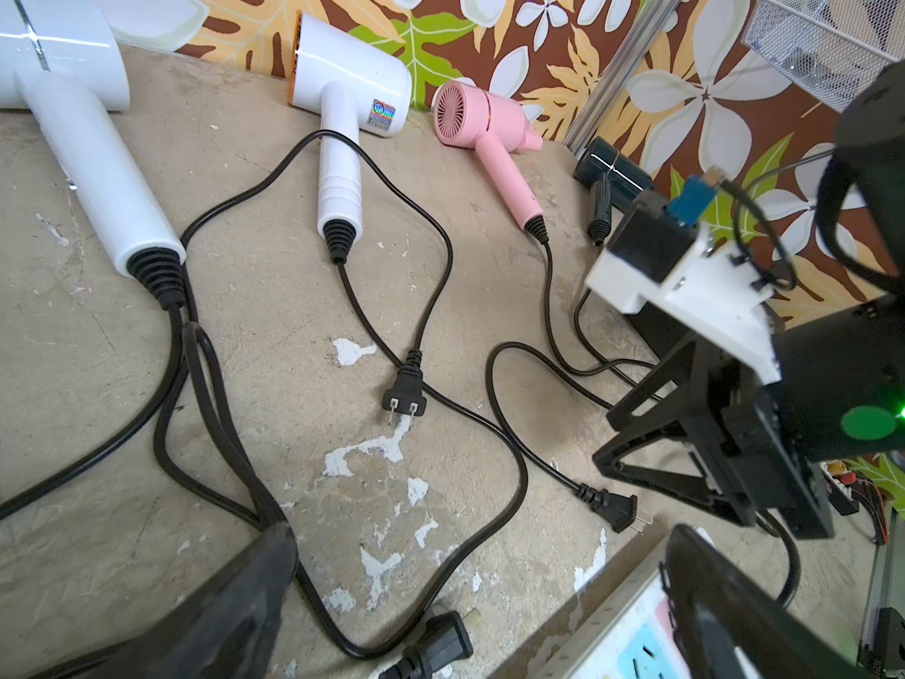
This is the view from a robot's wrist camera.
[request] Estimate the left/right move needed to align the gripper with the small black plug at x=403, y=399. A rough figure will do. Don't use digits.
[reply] Left: fifty-two millimetres.
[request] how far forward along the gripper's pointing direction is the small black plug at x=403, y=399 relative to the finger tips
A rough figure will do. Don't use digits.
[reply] One hundred thirty-seven millimetres.
